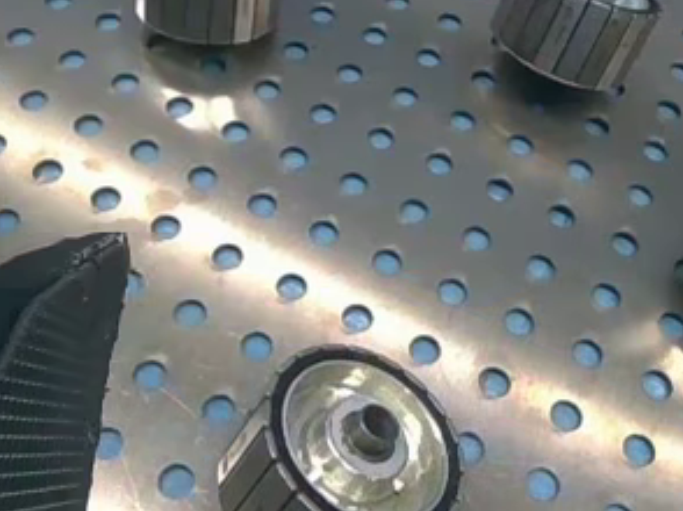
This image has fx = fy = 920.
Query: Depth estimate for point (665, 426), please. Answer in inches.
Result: Around 8.3 in
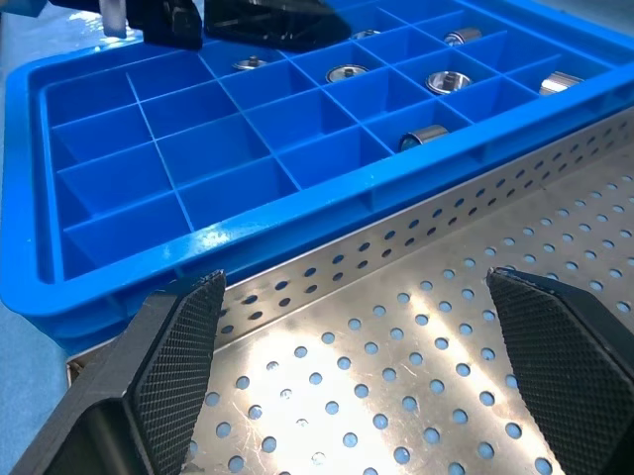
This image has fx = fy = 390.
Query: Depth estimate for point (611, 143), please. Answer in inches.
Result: Around 10.6 in
